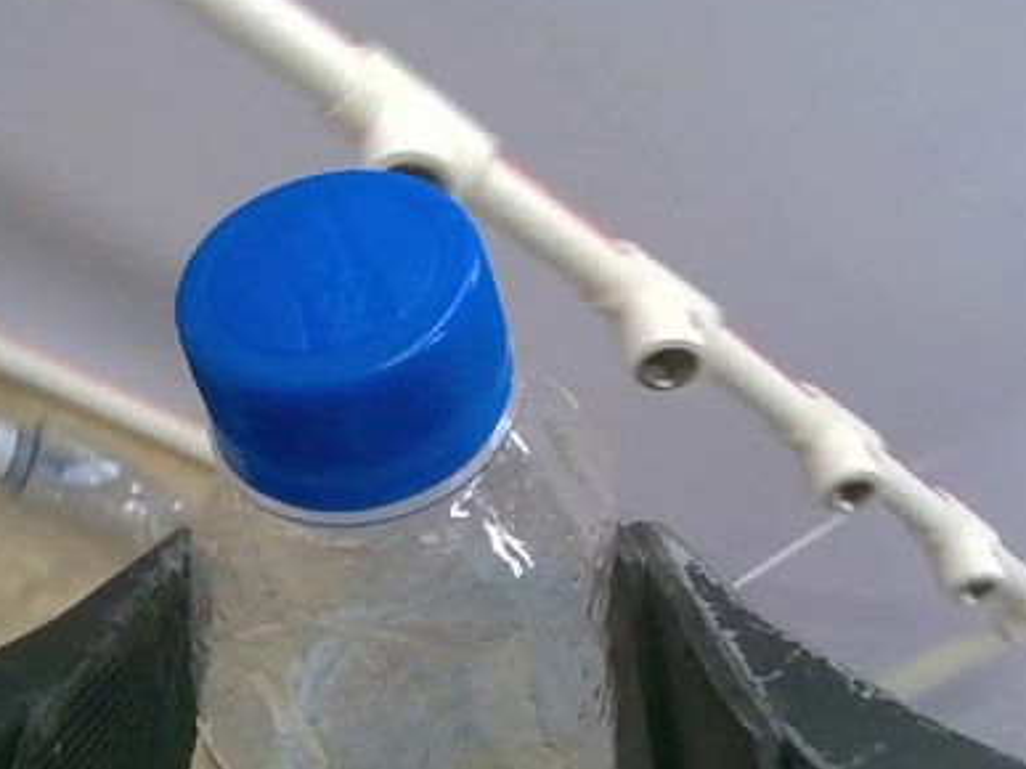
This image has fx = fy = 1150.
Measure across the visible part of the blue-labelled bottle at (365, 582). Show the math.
Actual span ≈ 4.5 cm
Edges: (199, 593), (599, 567)
Span in the image = √((599 − 199)² + (593 − 567)²) = 401 px
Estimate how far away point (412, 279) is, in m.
0.107
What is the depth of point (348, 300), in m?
0.106
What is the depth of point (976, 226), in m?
0.806
